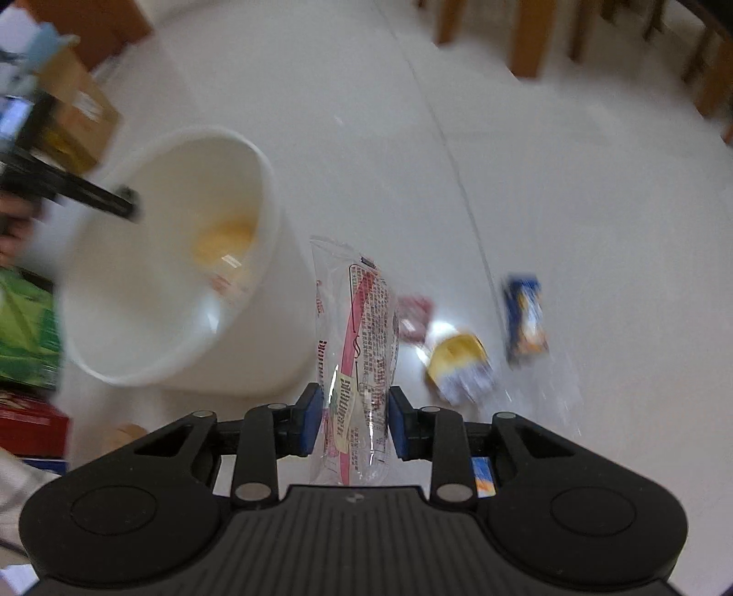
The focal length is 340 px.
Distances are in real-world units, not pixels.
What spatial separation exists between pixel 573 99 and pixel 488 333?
2.417 feet

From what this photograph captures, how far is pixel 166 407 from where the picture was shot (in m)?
0.472

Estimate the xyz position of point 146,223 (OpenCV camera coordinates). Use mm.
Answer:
(-221, -95, 304)

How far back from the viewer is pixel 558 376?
17.53 inches

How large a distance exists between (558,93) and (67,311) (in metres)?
1.087

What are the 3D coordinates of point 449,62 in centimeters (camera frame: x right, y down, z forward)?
(25.6, -66.7, 69.9)

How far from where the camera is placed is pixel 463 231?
533mm

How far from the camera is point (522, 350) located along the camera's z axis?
424 millimetres

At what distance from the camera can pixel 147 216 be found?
30.0 cm

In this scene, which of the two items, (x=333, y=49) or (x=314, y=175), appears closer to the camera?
(x=314, y=175)

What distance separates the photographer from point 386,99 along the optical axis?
0.653 m

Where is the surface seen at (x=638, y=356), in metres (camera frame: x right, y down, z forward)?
(0.501, 0.077, 0.436)

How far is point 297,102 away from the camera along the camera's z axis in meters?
0.669

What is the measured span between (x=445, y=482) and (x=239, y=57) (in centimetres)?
113.9

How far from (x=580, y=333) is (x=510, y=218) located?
232 millimetres

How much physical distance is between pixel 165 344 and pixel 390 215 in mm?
399

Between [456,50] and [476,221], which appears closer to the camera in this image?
[476,221]

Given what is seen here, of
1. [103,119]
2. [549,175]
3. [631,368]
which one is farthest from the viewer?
[103,119]

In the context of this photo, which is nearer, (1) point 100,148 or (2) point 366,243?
(2) point 366,243

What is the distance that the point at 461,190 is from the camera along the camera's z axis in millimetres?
560

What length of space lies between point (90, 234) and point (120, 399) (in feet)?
1.158

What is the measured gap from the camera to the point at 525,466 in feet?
0.201

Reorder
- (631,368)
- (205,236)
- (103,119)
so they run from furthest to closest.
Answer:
(103,119)
(631,368)
(205,236)
